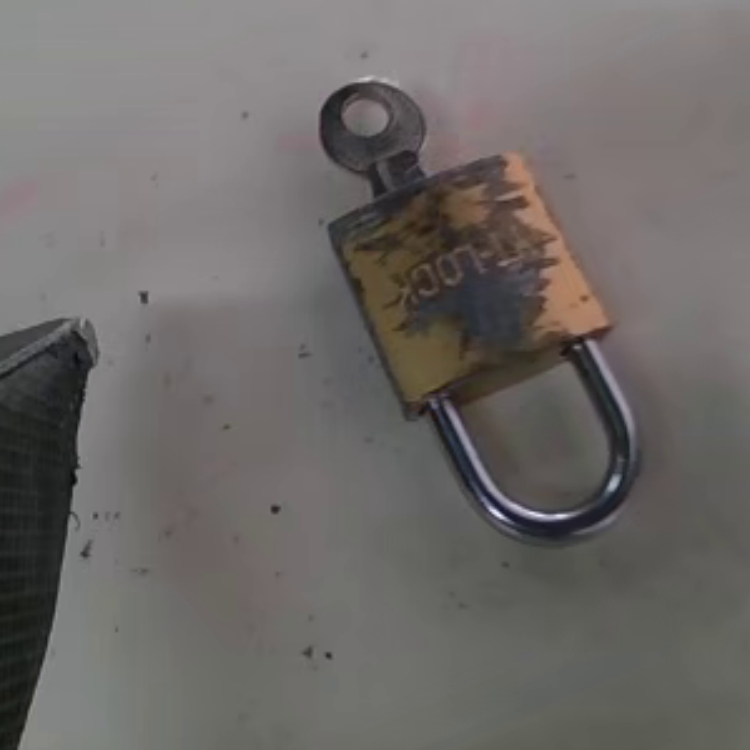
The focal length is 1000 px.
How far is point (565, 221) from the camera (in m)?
0.116
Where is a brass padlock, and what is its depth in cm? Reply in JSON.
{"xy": [472, 292], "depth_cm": 10.5}
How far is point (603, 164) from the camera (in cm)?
11.7
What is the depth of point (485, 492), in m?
0.104
